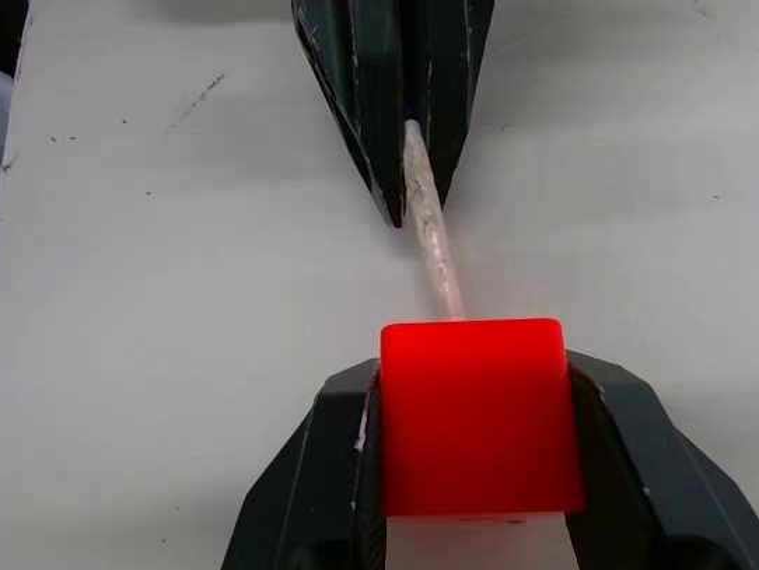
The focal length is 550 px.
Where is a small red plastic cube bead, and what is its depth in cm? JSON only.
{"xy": [478, 412], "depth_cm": 7.9}
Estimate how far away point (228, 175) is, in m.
0.116
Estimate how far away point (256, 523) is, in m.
0.062
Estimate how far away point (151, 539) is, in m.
0.092
